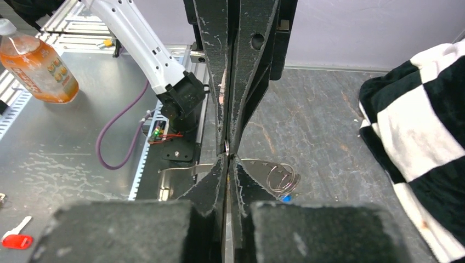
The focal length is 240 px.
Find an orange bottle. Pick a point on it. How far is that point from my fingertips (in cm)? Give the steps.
Where the fingertips would meet: at (228, 159), depth: about 15.0 cm
Orange bottle: at (31, 59), depth: about 49.0 cm
Ahead = object depth - fingertip depth = 49.0 - 15.0 = 34.0 cm
Right of the fingertips: about -41.6 cm
Down from the fingertips: about -16.8 cm
Total distance = sqrt(ahead^2 + right^2 + down^2) = sqrt(34.0^2 + (-41.6)^2 + (-16.8)^2) = 56.3 cm
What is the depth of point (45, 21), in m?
1.244
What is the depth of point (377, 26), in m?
0.661
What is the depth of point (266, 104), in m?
0.620
